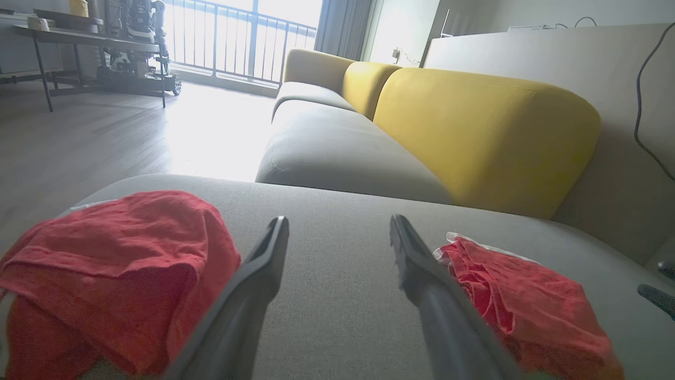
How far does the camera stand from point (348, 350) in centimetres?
22.3

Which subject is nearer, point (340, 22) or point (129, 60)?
point (129, 60)

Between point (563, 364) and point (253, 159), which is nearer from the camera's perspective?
point (563, 364)

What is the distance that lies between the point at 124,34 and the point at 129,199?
9.192ft

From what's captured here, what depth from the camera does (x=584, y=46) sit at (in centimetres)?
77.1

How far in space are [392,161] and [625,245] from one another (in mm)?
645

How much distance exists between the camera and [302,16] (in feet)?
10.983

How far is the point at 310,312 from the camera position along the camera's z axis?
0.247m

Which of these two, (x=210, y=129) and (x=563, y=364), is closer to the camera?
(x=563, y=364)

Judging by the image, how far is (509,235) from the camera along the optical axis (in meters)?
0.475

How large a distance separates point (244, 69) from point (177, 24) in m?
0.929

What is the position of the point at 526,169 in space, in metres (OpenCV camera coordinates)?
(0.520, -0.088, 0.699)

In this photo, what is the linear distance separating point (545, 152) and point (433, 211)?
43.6 centimetres

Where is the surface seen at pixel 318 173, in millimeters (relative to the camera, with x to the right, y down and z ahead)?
(-51, -71, 670)

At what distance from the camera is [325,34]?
10.878 ft

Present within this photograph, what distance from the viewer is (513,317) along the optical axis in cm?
22.0

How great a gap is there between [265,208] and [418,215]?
0.273m

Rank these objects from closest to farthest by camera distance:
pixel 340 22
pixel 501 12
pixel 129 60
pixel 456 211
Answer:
1. pixel 456 211
2. pixel 501 12
3. pixel 129 60
4. pixel 340 22

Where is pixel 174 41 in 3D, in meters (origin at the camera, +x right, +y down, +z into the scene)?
(-2.103, -2.058, 3.220)

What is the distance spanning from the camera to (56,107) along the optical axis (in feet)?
5.189

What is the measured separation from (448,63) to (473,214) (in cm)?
133.8

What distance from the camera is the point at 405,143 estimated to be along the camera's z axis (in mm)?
1187

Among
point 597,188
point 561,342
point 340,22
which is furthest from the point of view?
point 340,22
